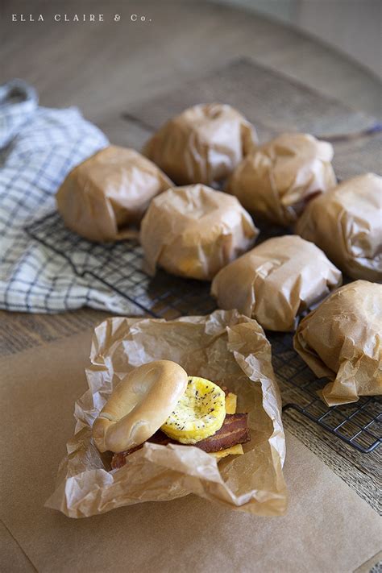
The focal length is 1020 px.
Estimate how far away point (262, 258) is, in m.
1.12
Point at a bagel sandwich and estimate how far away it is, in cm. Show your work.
Position in the image: (168, 413)
Edges: (99, 413), (246, 415)
Size in the image = √((246 - 99)² + (415 - 413)²) = 147 px
Physical size ≈ 13.8 cm
Depth = focal length · physical size / size in the image = 1020 · 13.8 / 147 = 95.8 cm
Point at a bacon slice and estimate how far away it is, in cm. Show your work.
Position in the image: (208, 446)
Edges: (113, 457), (248, 428)
Size in the image = √((248 - 113)² + (457 - 428)²) = 138 px
Physical size ≈ 13.1 cm
Depth = focal length · physical size / size in the image = 1020 · 13.1 / 138 = 96.8 cm
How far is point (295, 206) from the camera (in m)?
1.24
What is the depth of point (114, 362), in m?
1.06
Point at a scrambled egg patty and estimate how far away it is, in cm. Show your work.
Position in the image: (197, 412)
Edges: (176, 440), (216, 385)
Size in the image = √((216 - 176)² + (440 - 385)²) = 68 px
Physical size ≈ 6.4 cm
Depth = focal length · physical size / size in the image = 1020 · 6.4 / 68 = 96.0 cm
